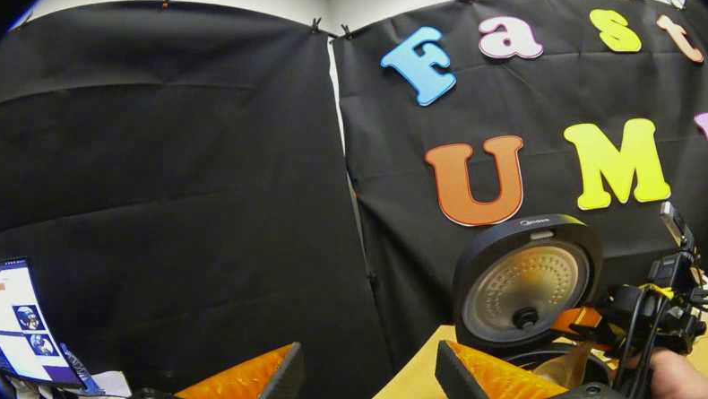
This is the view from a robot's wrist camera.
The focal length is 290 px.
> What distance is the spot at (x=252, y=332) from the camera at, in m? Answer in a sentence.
The spot at (x=252, y=332) is at a depth of 0.668 metres.
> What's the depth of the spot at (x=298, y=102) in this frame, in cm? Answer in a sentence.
Relative to the camera, the spot at (x=298, y=102) sits at a depth of 91.8 centimetres.
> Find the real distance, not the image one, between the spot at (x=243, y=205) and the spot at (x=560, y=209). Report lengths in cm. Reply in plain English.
Straight-line distance, the spot at (x=243, y=205) to the spot at (x=560, y=209): 88.1 centimetres.
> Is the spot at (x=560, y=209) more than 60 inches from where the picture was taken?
no
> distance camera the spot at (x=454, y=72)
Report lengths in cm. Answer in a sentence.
The distance from the camera to the spot at (x=454, y=72) is 84.7 centimetres.
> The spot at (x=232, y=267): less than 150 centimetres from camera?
yes
